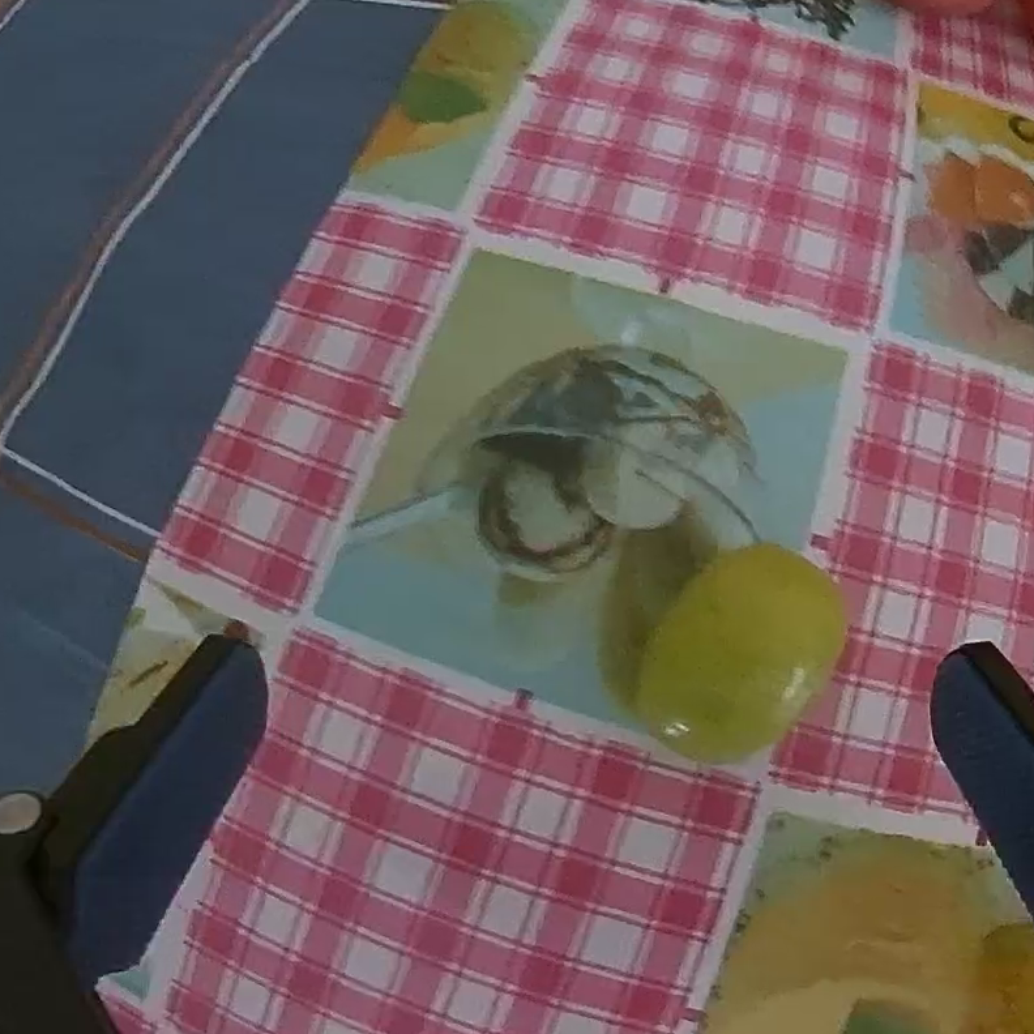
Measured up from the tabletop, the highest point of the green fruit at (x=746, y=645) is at three centimetres.
